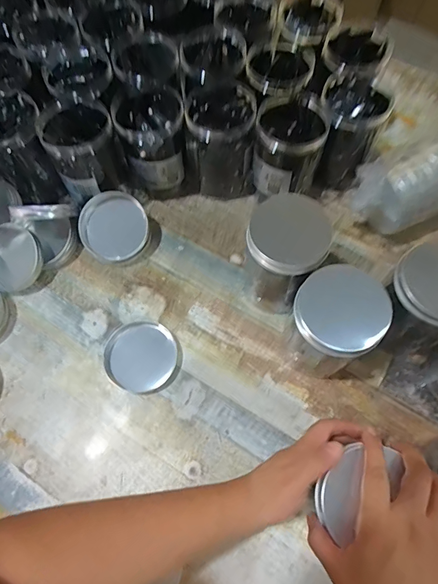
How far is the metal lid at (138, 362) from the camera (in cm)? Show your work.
Opposite edges: (103, 358), (182, 358)
Actual span: about 10.7 cm
Span in the image = 182 - 103 = 79 px
Focal length: about 390 px
Depth = focal length * actual span / span in the image = 390 * 10.7 / 79 = 52.8 cm
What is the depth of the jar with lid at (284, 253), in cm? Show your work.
Opposite edges: (288, 193), (288, 312)
Actual span: about 15.2 cm
Span in the image = 312 - 193 = 119 px
Depth = focal length * actual span / span in the image = 390 * 15.2 / 119 = 49.8 cm
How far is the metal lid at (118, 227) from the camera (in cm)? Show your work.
Opposite edges: (113, 191), (113, 262)
Actual span: about 10.4 cm
Span in the image = 262 - 191 = 71 px
Depth = focal length * actual span / span in the image = 390 * 10.4 / 71 = 57.1 cm
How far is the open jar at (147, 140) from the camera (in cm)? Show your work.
Opposite edges: (155, 87), (155, 195)
Actual span: about 16.3 cm
Span in the image = 195 - 87 = 108 px
Depth = focal length * actual span / span in the image = 390 * 16.3 / 108 = 58.9 cm
